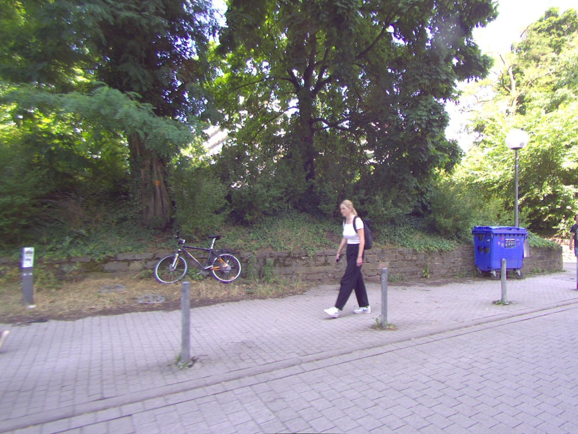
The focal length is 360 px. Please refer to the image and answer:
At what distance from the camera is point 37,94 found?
5.15m

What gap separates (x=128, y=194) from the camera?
856 cm

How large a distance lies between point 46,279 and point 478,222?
9807 mm

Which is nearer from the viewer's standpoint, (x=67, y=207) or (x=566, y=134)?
(x=67, y=207)

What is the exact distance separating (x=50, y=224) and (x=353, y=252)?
6.20 meters

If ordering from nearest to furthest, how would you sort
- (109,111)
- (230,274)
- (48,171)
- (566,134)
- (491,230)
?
(109,111) < (230,274) < (48,171) < (491,230) < (566,134)

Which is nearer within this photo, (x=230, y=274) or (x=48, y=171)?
(x=230, y=274)

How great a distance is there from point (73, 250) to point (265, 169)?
4284 millimetres

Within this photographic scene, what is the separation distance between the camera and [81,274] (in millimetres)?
6846

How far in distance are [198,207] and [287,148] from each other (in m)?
3.92

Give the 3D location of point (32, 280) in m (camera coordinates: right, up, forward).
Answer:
(-4.33, -1.04, 6.21)

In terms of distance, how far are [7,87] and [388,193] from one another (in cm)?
746

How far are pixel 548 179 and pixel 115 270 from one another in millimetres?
17684

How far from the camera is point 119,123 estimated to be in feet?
22.2

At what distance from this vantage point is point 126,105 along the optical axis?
491 centimetres

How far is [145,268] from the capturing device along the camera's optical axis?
7.10 m

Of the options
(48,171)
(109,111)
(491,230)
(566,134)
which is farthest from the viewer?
(566,134)

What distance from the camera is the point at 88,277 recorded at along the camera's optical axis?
662 cm

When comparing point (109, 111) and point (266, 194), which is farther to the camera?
point (266, 194)

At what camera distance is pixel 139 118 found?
633 centimetres

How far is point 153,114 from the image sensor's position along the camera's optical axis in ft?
19.8

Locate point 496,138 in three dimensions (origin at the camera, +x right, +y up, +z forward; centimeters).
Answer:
(1052, 383, 1760)

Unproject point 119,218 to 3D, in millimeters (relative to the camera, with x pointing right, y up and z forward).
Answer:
(-3791, -25, 8140)
